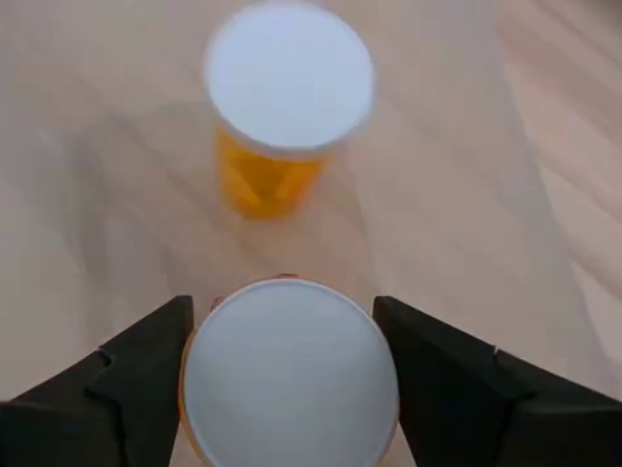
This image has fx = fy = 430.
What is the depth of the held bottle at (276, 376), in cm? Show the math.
True size ≈ 4.5 cm
Endpoints: (183, 376), (396, 376)
Size in pixels = 396 - 183 = 213 px
Depth = focal length × true size / size in pixels = 430 × 4.5 / 213 = 9.1 cm
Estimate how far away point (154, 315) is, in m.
0.093
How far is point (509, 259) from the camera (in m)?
0.180
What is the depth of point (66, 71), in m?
0.190
